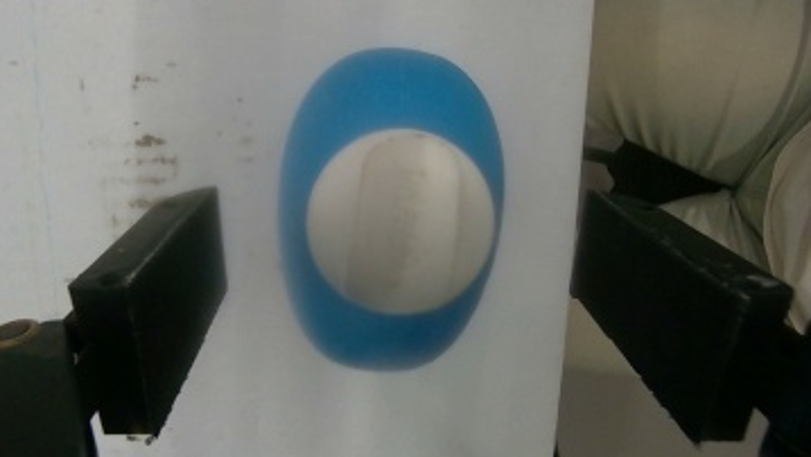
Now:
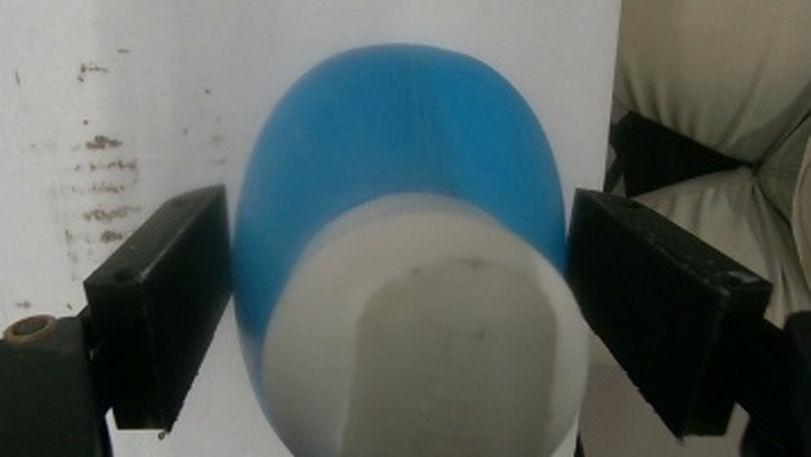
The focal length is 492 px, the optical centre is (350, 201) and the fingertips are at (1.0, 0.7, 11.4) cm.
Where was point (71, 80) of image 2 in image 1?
[126, 88]
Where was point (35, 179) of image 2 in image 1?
[89, 171]
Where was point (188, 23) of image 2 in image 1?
[226, 42]
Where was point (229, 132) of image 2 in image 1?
[256, 134]
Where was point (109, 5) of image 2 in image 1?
[162, 26]
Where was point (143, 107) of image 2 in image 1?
[185, 112]
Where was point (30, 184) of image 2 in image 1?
[85, 175]
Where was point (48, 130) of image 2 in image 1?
[104, 129]
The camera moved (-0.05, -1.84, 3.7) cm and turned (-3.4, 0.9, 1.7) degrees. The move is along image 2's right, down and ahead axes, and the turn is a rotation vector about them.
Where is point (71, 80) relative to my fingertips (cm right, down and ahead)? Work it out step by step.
Same point in image 1: (126, 88)
Lens distortion: small
Corrected for the turn = (126, 88) rotated by (3.4, -0.9, -1.7) degrees = (109, 63)
Disparity in x = 109 - 71 = 38 px
Pixels from centre = 109 - 350 = -241 px
Depth = (focal length × move right - pixels from centre × move ahead) / disparity = (492 × (-0.05) - (-241) × 3.7) / 38 = (-24.6 - (-891.7)) / 38 = 867.1 / 38 = 22.8 cm
Right of the camera ≈ -13.1 cm
Down from the camera ≈ -5.7 cm
From the fingertips = (right, down, depth) - fingertips = (-13.1, -5.7, 22.8) - (1.0, 0.7, 11.4) = (-14.1, -6.4, 11.4) cm
Between the fingers? no
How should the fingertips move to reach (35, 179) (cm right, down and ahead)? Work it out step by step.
Same point in image 1: (89, 171)
Lens distortion: small
Corrected for the turn = (89, 171) rotated by (3.4, -0.9, -1.7) degrees = (76, 149)
Disparity in x = 76 - 35 = 41 px
Pixels from centre = 76 - 350 = -274 px
Depth = (focal length × move right - pixels from centre × move ahead) / disparity = (492 × (-0.05) - (-274) × 3.7) / 41 = (-24.6 - (-1013.8)) / 41 = 989.2 / 41 = 24.1 cm
Right of the camera ≈ -15.7 cm
Down from the camera ≈ -1.1 cm
From the fingertips = (right, down, depth) - fingertips = (-15.7, -1.1, 24.1) - (1.0, 0.7, 11.4) = (-16.7, -1.8, 12.7) cm
Between the fingers? no
